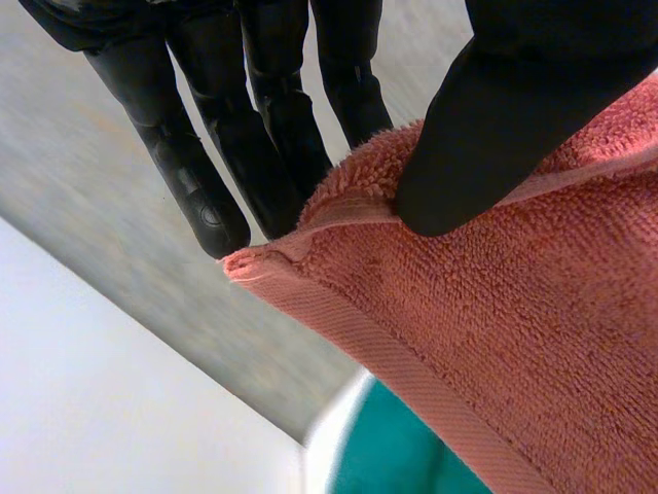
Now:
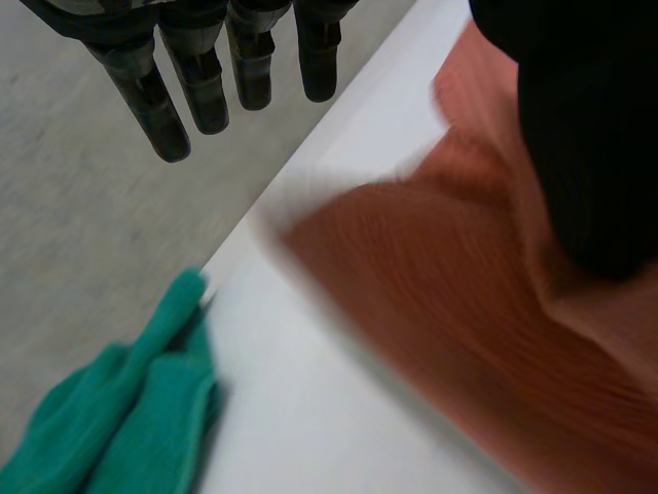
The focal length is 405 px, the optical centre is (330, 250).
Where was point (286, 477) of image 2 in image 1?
out of view
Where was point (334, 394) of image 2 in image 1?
out of view
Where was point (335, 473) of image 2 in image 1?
out of view
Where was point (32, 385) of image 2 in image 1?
[309, 367]
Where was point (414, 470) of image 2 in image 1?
out of view
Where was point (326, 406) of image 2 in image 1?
out of view
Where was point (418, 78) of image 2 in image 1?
out of view
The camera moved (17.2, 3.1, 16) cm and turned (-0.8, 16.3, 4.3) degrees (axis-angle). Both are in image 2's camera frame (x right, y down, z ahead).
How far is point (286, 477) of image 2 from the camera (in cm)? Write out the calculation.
In image 1: out of view, so can't triangulate
Depth ≈ 17.2 cm
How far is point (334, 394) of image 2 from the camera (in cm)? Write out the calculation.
In image 1: out of view, so can't triangulate
Depth ≈ 18.1 cm
